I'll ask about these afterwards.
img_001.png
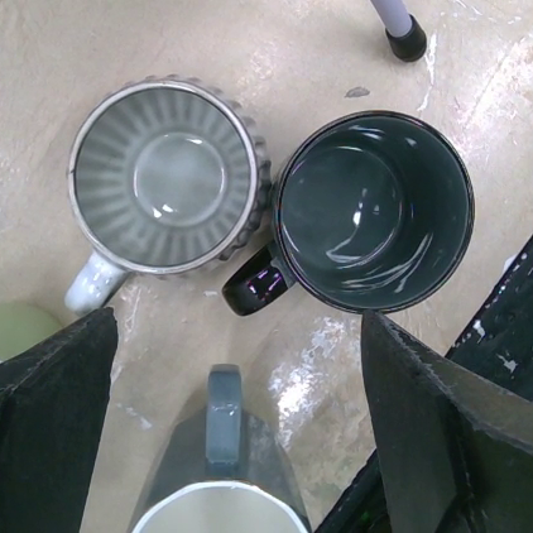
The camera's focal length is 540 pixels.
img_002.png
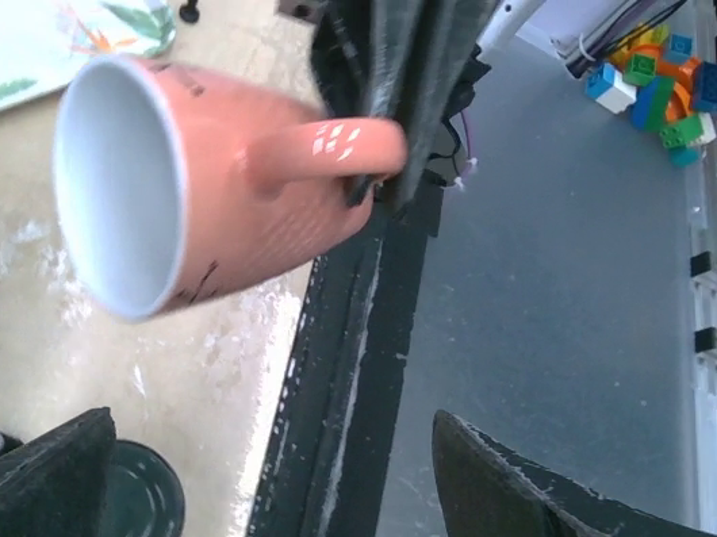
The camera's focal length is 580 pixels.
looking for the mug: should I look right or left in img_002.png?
left
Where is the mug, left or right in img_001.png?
right
